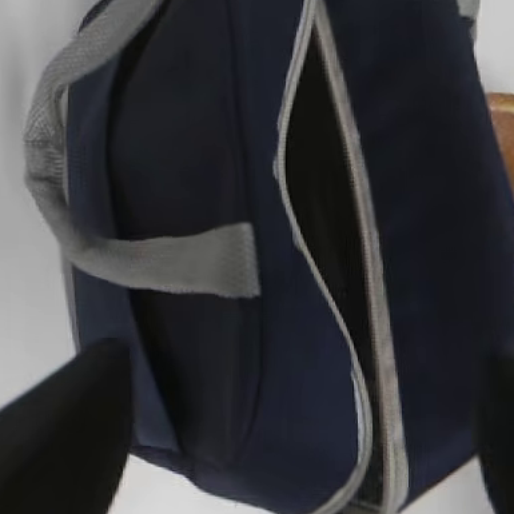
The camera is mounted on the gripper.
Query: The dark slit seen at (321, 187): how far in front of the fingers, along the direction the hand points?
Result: Looks like 0.061 m.
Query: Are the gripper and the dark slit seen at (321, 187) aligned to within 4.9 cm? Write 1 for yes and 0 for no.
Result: 1
